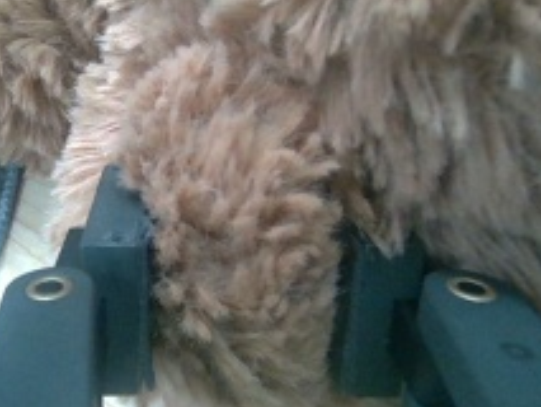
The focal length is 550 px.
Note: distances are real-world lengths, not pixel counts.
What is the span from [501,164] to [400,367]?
0.03 meters

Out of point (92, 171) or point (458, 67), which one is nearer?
point (458, 67)

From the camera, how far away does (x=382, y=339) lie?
8.3 centimetres

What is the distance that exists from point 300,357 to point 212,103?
0.04m

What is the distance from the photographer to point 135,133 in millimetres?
81

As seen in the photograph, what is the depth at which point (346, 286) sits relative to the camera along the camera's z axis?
0.08 m

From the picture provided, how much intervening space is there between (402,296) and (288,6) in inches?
1.68

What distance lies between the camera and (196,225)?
3.01 inches

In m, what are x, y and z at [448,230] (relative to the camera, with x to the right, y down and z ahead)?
(0.023, 0.003, 0.078)

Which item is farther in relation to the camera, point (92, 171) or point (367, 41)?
point (92, 171)

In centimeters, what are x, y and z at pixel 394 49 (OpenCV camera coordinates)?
(1.5, -1.9, 6.9)

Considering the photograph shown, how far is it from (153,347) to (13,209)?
11.9cm

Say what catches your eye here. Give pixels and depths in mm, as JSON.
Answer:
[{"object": "bear", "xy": [433, 16], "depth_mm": 66}]

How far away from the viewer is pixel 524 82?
0.07 m

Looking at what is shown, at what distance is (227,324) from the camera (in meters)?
0.08

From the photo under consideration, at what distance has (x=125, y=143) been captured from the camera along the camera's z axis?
3.25 inches

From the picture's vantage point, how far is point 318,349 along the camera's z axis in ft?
0.28
